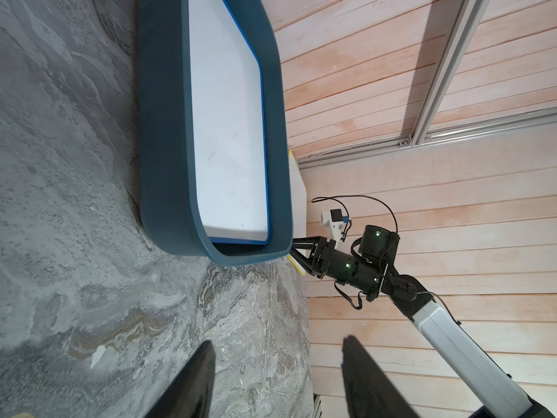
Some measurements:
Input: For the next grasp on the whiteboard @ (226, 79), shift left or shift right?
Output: From what I can see, left.
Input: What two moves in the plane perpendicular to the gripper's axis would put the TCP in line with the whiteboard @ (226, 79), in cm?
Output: It's 7.2 cm to the left and 9.7 cm up.
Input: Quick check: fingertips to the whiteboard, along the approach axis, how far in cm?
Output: About 29.7 cm.
